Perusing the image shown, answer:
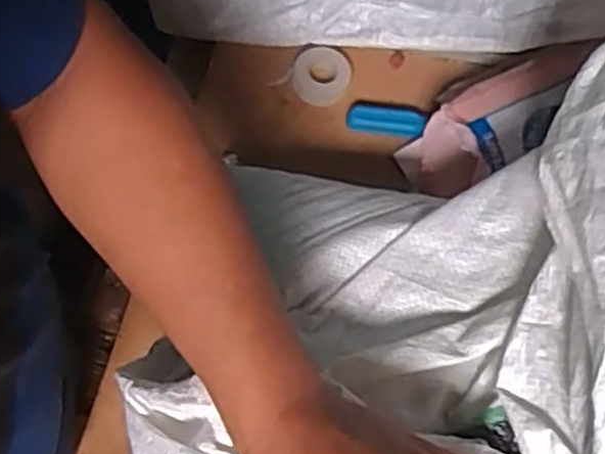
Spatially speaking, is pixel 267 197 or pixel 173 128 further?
pixel 267 197

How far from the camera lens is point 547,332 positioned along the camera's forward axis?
0.458 metres

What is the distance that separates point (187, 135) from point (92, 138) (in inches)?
1.83

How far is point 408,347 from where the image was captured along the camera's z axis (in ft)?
1.565

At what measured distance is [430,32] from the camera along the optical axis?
68.2 centimetres

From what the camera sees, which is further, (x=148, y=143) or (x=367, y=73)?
(x=367, y=73)

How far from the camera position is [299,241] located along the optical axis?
1.721 ft

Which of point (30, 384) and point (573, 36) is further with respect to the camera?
point (573, 36)

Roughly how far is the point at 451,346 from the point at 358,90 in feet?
0.975

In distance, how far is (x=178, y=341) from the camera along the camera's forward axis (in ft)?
1.290

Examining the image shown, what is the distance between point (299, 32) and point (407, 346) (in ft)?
1.106

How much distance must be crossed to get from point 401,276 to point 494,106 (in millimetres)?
209

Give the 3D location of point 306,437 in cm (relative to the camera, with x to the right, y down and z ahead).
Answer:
(0.1, 10.0, 37.6)

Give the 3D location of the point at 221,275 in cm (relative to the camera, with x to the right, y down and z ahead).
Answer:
(-3.9, 2.3, 37.4)

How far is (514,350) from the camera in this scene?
0.460 metres

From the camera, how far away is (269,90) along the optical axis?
0.704 meters

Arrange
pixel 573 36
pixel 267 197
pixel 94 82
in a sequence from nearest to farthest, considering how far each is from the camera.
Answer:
pixel 94 82, pixel 267 197, pixel 573 36

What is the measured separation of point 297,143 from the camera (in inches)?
27.58

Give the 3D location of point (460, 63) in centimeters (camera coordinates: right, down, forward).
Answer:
(14.5, -15.1, 73.7)

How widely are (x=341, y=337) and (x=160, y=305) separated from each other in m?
0.155

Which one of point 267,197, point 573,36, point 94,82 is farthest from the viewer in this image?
point 573,36

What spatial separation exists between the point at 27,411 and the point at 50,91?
0.543ft

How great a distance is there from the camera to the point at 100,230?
15.31 inches
